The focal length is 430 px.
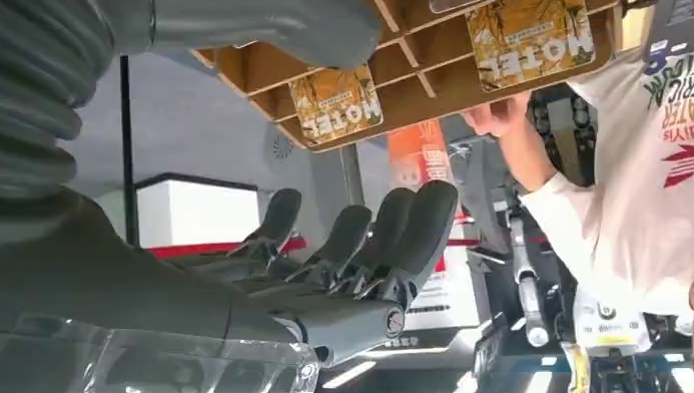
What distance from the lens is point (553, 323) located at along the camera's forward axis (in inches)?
78.32

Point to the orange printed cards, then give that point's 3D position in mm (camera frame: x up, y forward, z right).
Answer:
[337,105], at (58, 279, -5)

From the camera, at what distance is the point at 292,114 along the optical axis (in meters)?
0.295

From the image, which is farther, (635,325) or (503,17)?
(635,325)

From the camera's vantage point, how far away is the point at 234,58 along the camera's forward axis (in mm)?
265

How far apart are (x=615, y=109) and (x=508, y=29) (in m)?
0.778

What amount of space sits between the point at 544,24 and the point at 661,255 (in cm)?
68.0

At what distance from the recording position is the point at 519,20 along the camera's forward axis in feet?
0.735

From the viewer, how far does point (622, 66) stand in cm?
83.6

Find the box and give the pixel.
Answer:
[426,84]

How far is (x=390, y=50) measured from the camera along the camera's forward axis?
0.877 ft

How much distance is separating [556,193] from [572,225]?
0.072 metres

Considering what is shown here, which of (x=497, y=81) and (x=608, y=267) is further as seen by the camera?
(x=608, y=267)

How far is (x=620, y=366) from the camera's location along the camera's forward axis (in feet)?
6.208

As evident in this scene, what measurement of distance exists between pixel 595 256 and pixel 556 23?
692mm

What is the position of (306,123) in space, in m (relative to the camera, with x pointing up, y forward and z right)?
(0.048, 0.291, -0.026)

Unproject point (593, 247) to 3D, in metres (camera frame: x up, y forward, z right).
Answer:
(-0.094, 0.779, 0.459)

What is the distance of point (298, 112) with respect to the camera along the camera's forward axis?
0.290 m
